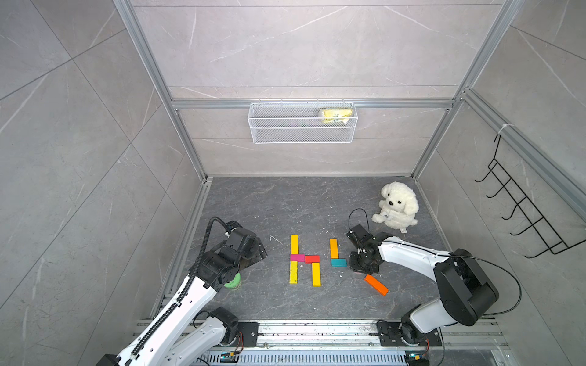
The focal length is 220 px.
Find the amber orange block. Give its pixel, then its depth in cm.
(334, 253), 92.4 cm
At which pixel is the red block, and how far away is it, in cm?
(308, 259), 92.4 cm
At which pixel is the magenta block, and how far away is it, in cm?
(293, 257), 92.4 cm
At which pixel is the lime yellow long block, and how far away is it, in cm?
(293, 273), 87.9 cm
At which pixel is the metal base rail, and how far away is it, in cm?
(275, 343), 74.3 cm
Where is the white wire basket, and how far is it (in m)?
(318, 122), 0.913 m
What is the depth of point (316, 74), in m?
0.859
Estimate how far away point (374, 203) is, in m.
1.114
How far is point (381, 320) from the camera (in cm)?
77.5
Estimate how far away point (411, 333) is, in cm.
65.1
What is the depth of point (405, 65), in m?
0.837
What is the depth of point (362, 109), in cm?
97.4
